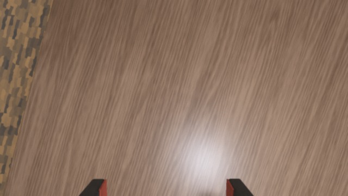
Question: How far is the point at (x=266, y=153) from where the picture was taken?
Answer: Approximately 14.8 inches.

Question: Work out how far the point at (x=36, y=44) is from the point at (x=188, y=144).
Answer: Approximately 43.8 inches.

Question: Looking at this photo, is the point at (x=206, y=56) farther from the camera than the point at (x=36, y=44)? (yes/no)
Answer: No.

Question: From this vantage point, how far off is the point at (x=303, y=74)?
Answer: Approximately 14.4 inches.

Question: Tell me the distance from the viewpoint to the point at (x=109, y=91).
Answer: Approximately 14.1 inches.

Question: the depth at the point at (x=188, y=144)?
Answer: Approximately 14.6 inches.

